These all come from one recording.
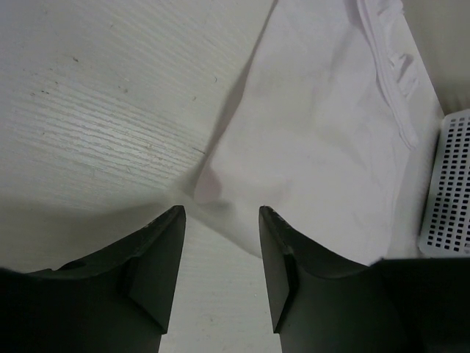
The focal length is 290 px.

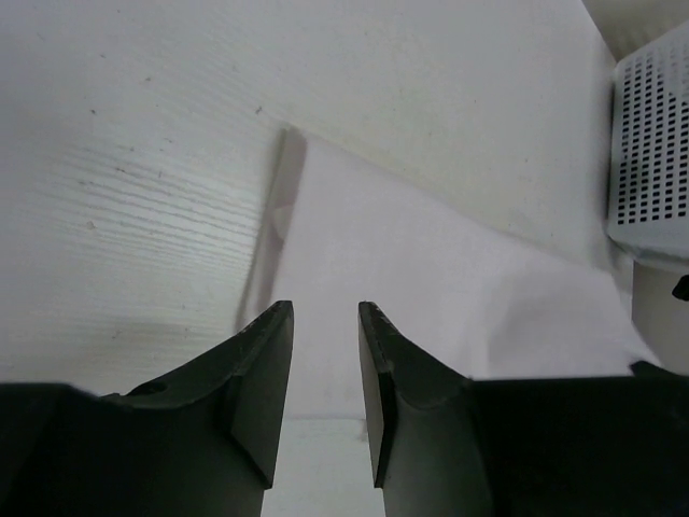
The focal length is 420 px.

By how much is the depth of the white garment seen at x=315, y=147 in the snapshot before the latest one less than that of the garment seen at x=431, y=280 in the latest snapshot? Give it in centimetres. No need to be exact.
6 cm
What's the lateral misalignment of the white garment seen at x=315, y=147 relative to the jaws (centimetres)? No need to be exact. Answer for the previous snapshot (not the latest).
Right: 8 cm
